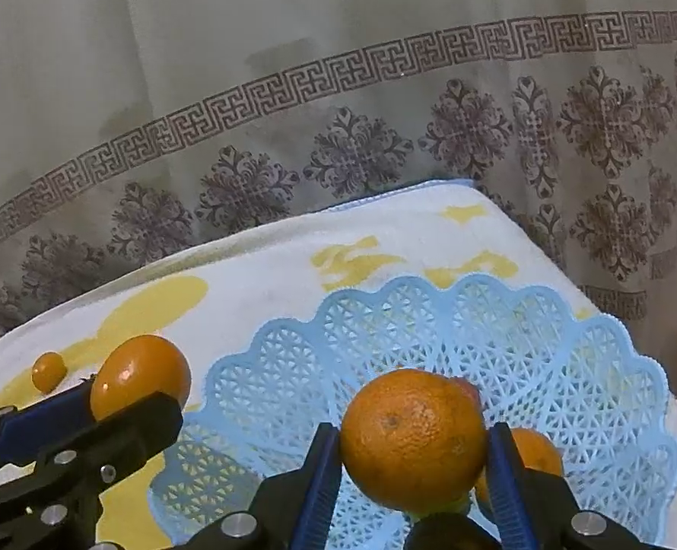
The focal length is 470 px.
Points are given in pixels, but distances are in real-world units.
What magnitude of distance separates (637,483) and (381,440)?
4.08 inches

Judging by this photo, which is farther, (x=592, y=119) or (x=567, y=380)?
(x=592, y=119)

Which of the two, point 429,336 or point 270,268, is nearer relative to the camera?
point 429,336

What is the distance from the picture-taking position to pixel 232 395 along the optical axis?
0.763ft

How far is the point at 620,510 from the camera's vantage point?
0.424 feet

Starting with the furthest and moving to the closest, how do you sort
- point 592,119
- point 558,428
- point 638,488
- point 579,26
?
point 592,119
point 579,26
point 558,428
point 638,488

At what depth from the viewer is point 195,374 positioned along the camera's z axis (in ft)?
1.18

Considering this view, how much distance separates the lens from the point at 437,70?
0.56m

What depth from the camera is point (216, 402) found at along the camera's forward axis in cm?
22.5

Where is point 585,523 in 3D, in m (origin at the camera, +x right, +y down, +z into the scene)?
(0.043, 0.044, 0.066)

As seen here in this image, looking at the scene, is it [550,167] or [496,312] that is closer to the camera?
[496,312]

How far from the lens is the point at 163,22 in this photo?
20.11 inches

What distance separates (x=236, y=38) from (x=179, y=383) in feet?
1.68

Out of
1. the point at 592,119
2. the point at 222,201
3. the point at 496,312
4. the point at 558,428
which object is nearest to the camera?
the point at 558,428

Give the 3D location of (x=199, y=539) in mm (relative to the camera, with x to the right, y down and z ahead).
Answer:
(-26, 46, 71)

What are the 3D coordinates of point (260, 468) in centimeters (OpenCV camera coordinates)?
(-4.1, 9.5, 21.7)

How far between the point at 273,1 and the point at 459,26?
0.24 meters

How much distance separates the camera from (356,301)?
27.0 centimetres

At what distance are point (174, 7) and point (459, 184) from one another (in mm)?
429

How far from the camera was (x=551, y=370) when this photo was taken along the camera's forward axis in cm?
21.3

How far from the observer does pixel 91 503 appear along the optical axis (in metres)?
0.10

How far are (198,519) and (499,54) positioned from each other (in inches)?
22.33

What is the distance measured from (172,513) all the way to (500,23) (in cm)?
54.7
